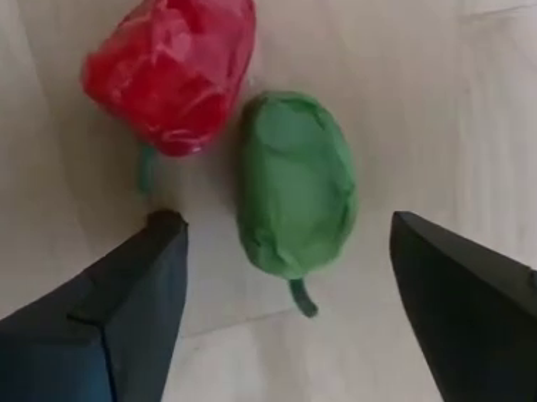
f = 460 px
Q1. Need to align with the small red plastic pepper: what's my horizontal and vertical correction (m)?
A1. 0.023 m left, then 0.042 m up.

